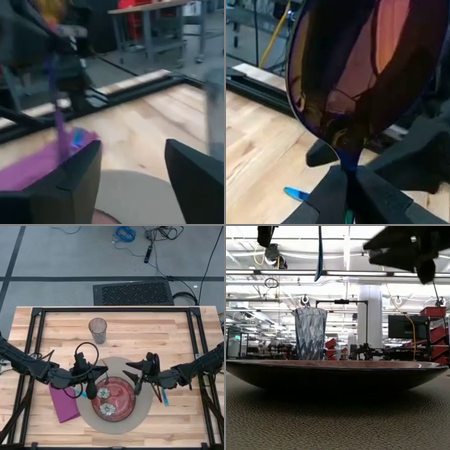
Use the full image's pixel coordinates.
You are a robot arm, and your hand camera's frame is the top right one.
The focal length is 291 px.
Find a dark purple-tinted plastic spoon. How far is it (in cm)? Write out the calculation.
Pixel: (369, 50)
Opposite edges: (287, 57), (435, 66)
Size in the image = √((435 - 287)² + (66 - 57)²) = 148 px
Physical size ≈ 5.1 cm
Depth = focal length · physical size / size in the image = 291 · 5.1 / 148 = 10.0 cm
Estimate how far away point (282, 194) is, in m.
0.454
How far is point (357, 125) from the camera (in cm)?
10.3
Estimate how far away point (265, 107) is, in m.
0.681
